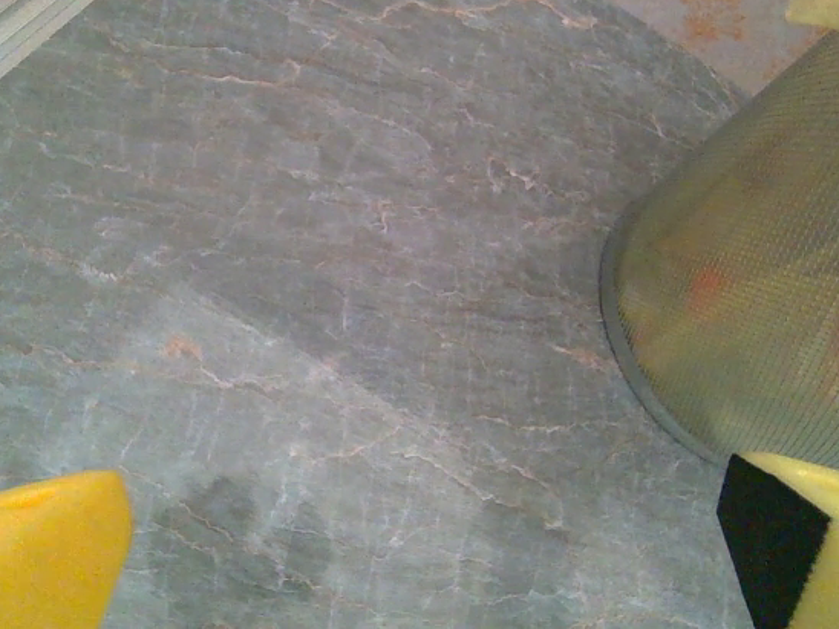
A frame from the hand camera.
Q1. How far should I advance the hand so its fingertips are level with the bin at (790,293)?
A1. 6.8 in

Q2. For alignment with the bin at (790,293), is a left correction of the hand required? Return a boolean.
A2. False

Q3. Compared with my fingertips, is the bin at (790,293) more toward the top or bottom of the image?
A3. Top

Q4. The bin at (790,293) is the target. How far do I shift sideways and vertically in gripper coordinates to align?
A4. Right: 6.6 in, down: 2.3 in

